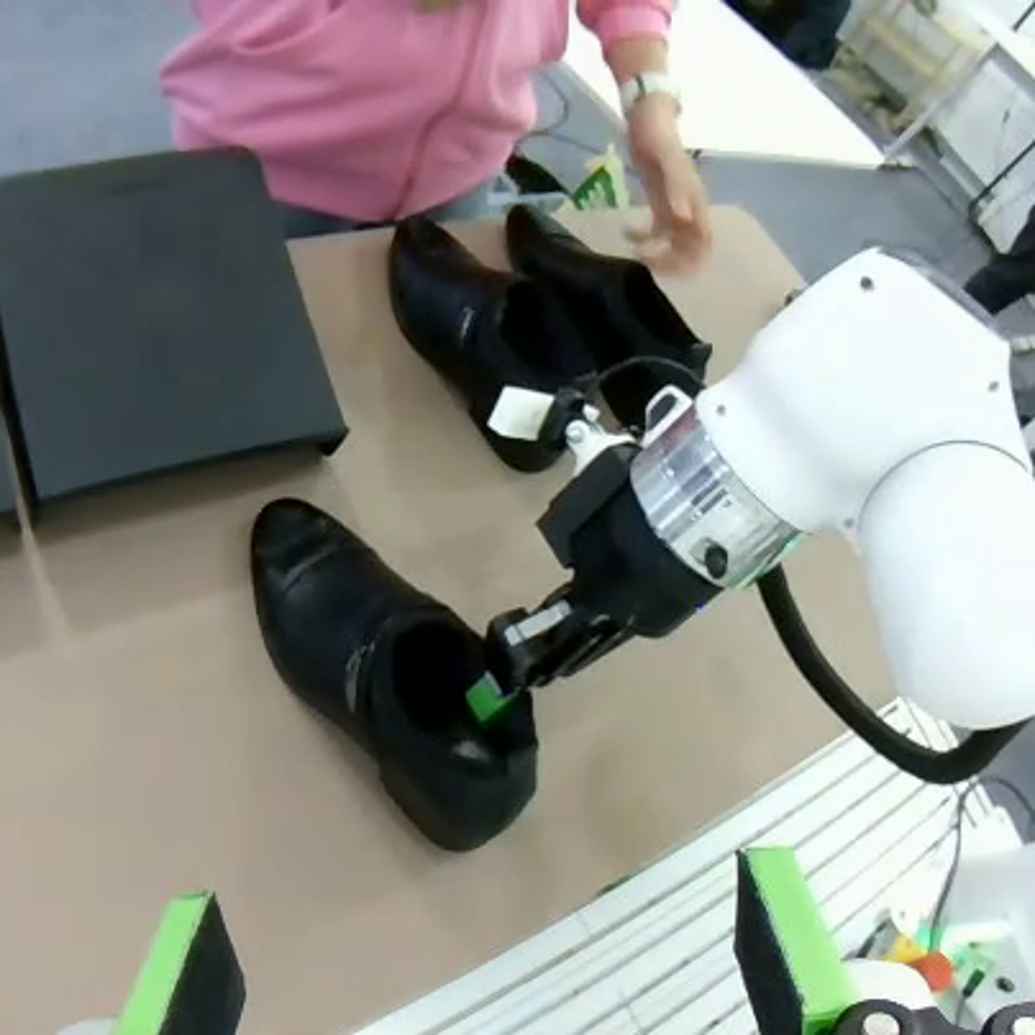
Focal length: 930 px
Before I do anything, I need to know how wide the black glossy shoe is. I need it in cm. around 10.0 centimeters
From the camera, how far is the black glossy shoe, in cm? around 52.1 centimeters
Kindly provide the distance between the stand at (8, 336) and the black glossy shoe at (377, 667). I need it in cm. around 32.4 centimeters
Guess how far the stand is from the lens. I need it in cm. around 53.4 centimeters
